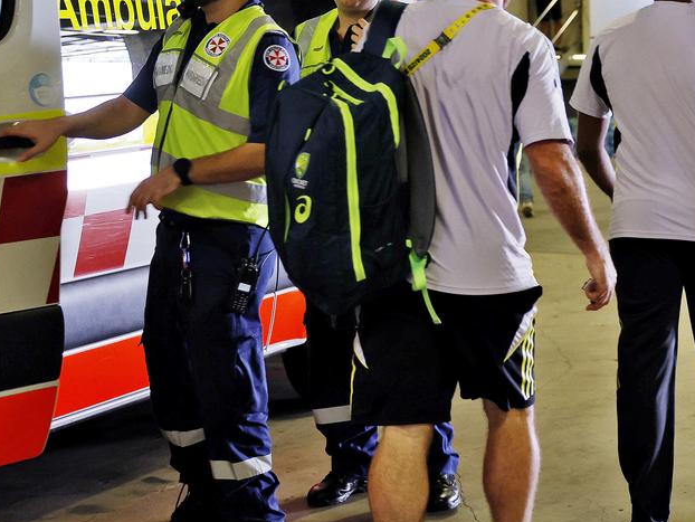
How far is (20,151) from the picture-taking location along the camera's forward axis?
332 cm

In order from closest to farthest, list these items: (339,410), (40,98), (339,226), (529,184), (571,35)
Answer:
(339,226) < (40,98) < (339,410) < (529,184) < (571,35)

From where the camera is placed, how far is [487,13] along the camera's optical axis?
9.64 ft

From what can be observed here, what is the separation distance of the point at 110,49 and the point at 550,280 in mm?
4107

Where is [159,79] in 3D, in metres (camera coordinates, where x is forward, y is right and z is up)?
(3.51, -0.45, 0.43)

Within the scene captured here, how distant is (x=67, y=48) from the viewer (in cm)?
367

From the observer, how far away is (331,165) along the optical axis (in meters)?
2.80

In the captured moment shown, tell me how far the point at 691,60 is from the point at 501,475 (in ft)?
3.57

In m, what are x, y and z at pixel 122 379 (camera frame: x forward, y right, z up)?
(3.90, -0.59, -0.31)

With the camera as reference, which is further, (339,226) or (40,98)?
(40,98)

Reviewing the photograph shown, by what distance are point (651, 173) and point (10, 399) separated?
158 centimetres

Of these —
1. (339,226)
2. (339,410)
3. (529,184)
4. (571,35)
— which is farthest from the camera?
(571,35)

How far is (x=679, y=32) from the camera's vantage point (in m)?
3.38

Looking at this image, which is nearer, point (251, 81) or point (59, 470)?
point (251, 81)

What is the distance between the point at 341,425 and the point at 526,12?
1147cm

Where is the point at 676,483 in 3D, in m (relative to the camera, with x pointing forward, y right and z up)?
(4.10, 0.94, -0.63)

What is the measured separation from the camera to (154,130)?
3970mm

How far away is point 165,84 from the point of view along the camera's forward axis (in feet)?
11.4

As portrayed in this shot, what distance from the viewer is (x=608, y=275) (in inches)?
119

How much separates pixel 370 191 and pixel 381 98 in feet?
0.60

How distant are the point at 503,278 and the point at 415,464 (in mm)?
413

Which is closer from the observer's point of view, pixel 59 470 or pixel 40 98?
pixel 40 98

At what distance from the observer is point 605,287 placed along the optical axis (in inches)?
119
